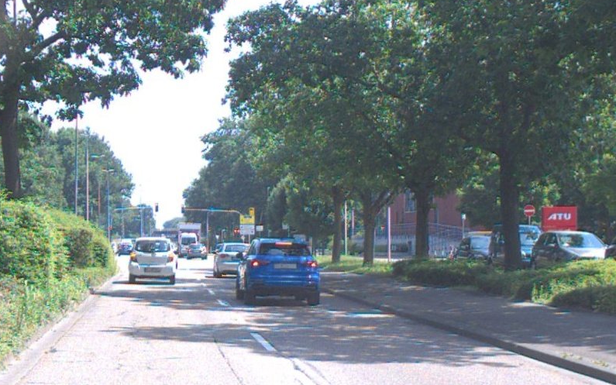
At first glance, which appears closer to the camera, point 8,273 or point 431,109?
point 8,273

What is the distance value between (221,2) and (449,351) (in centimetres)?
1839

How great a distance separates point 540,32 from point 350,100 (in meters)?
15.8

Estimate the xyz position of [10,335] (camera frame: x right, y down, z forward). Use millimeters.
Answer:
(-3839, 1765, 15856)

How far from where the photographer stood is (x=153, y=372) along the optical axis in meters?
14.6

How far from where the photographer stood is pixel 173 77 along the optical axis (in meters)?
35.7

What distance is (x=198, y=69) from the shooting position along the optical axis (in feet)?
116

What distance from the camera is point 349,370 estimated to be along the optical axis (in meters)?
15.4

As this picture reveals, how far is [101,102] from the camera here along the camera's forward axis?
38.8 meters

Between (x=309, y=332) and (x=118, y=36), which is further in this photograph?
(x=118, y=36)

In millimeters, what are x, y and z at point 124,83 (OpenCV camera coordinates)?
(-5575, -3183, 37861)

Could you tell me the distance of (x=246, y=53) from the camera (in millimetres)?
35167

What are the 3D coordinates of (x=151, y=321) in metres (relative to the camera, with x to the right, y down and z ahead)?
(-2.93, 2.32, 23.29)

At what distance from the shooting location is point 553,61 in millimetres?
29912

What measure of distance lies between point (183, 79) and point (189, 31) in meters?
1.78

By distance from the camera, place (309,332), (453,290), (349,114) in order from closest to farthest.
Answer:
(309,332), (453,290), (349,114)

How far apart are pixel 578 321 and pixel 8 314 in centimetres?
995

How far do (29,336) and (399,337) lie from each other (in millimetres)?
6501

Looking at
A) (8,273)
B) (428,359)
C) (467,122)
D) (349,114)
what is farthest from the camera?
(349,114)

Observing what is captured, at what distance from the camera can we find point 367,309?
29.0 meters

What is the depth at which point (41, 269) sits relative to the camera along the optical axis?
27.0 metres

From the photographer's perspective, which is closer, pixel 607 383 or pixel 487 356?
pixel 607 383

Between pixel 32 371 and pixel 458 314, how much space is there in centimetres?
1246
